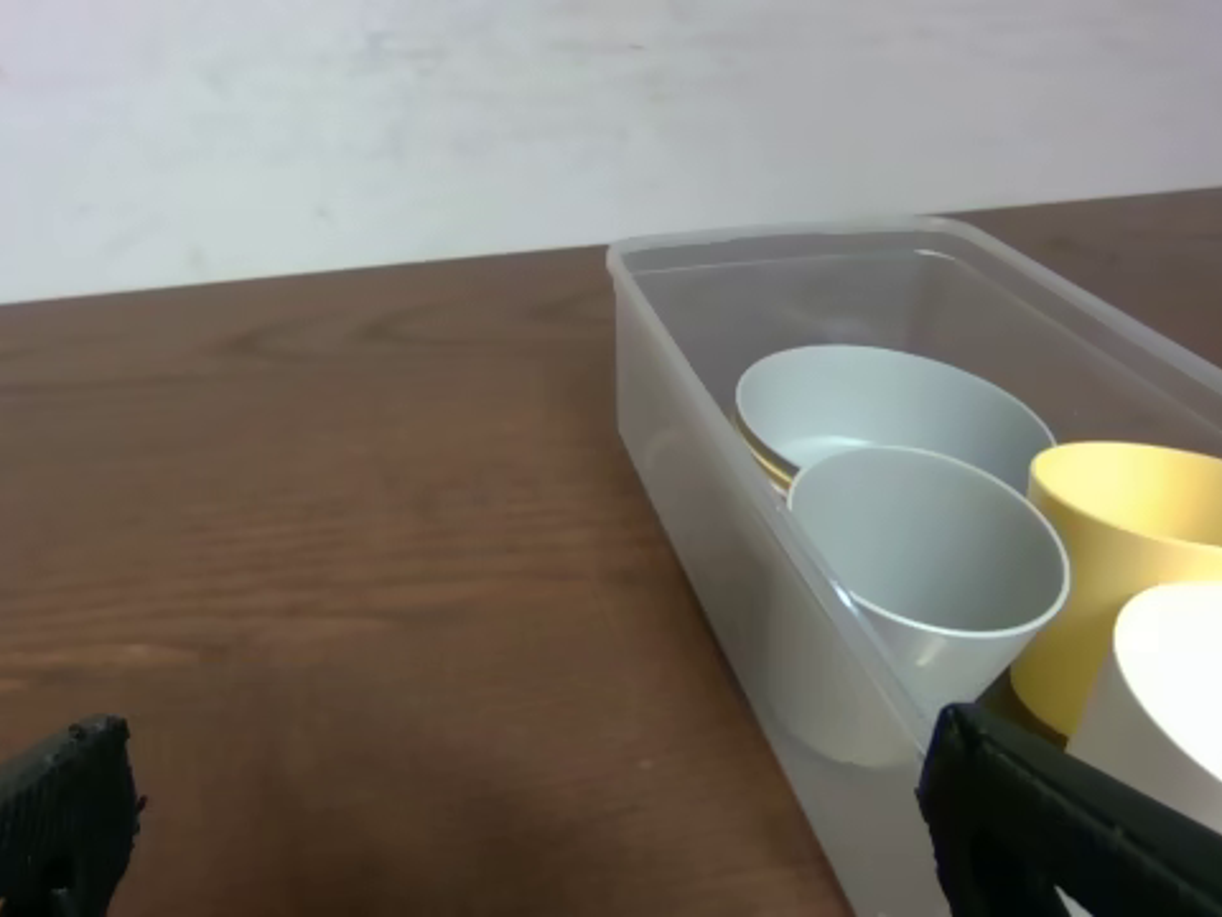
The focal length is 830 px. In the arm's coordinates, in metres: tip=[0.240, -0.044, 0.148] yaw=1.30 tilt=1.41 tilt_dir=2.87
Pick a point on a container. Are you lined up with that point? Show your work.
Container: at (691, 520)
Where the gripper would land if it went straight down: below the image
Gap right in the image ≈ 0.074 m
Gap up in the image ≈ 0.199 m
Image right, in the arm's axes = (cos(yaw), sin(yaw)) = (cos(1.30), sin(1.30)) = (0.267, 0.964)
Image up, in the arm's axes = (-sin(yaw), cos(yaw)) = (-0.964, 0.267)
Move = gap right · image right + gap up · image up = 0.074 · (0.267, 0.964) + 0.199 · (-0.964, 0.267) = (-0.172, 0.124) m
Target = tip + move = (0.240, -0.044) + (-0.172, 0.124) = (0.068, 0.080) m
Length of the move = √((-0.172)² + 0.124²) = 0.212 m
Lined up (within 0.02 m)? 0.212 ≥ 0.02, so no
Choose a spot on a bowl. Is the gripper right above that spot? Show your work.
Bowl: at (877, 411)
Where the gripper would land if it went straight down: below the image
Gap right in the image ≈ 0.168 m
Gap up in the image ≈ 0.261 m
Image right, in the arm's axes = (cos(yaw), sin(yaw)) = (cos(1.30), sin(1.30)) = (0.267, 0.964)
Image up, in the arm's axes = (-sin(yaw), cos(yaw)) = (-0.964, 0.267)
Move = gap right · image right + gap up · image up = 0.168 · (0.267, 0.964) + 0.261 · (-0.964, 0.267) = (-0.207, 0.232) m
Target = tip + move = (0.240, -0.044) + (-0.207, 0.232) = (0.033, 0.188) m
Length of the move = √((-0.207)² + 0.232²) = 0.311 m
Lined up (within 0.02 m)? 0.311 ≥ 0.02, so no
